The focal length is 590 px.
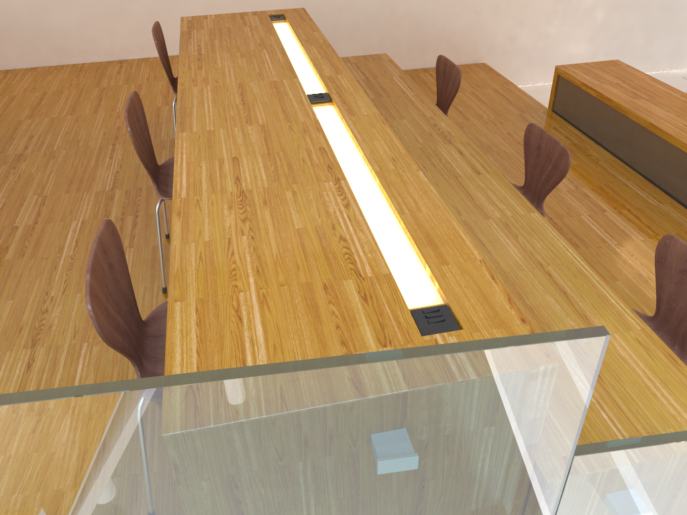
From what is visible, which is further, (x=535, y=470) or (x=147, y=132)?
(x=147, y=132)

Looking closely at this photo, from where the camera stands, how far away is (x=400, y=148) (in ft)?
6.52

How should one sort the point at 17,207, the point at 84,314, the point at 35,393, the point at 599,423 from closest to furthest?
the point at 35,393, the point at 599,423, the point at 84,314, the point at 17,207

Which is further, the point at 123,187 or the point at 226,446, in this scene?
the point at 123,187

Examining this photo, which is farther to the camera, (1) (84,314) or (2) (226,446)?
(1) (84,314)

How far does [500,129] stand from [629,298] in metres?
1.99

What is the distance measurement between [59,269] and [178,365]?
160 centimetres

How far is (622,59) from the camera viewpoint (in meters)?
5.99

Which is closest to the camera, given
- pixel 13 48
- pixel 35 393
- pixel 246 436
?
pixel 35 393

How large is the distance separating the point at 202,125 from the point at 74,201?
117cm

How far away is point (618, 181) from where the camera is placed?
3670mm

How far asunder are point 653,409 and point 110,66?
186 inches

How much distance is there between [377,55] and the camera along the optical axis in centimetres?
392

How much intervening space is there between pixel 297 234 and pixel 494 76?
14.3ft

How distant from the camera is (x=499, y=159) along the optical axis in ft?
13.0

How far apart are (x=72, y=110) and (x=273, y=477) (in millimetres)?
3695

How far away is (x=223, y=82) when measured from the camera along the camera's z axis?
8.49ft

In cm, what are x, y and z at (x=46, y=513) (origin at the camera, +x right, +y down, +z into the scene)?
(-52, 45, 105)

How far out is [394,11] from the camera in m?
5.25

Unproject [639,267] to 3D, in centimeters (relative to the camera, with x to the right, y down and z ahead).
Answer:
(146, 5, 294)

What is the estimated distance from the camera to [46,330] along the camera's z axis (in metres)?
2.19

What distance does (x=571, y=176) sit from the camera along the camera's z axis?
3.74 m

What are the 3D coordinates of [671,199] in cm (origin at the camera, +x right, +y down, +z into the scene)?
(192, -34, 347)
